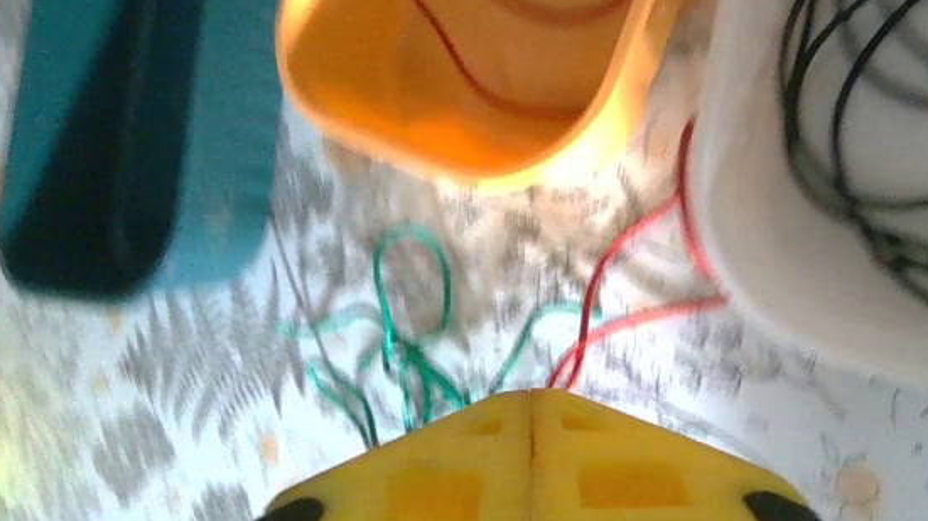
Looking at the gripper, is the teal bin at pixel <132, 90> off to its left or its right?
left
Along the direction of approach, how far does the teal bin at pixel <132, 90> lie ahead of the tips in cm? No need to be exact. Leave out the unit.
34
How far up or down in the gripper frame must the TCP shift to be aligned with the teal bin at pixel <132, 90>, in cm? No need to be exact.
down 6
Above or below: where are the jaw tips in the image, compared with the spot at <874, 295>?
below
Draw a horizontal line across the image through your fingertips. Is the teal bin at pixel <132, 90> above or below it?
above
